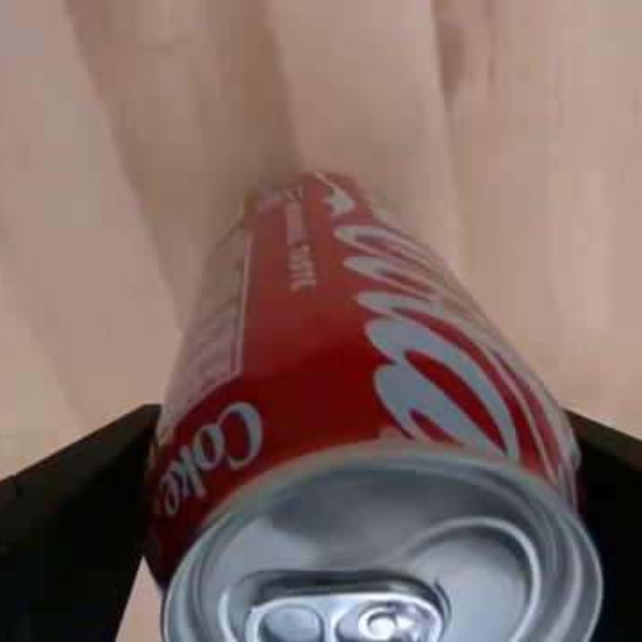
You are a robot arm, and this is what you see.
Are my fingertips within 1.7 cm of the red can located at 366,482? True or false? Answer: false
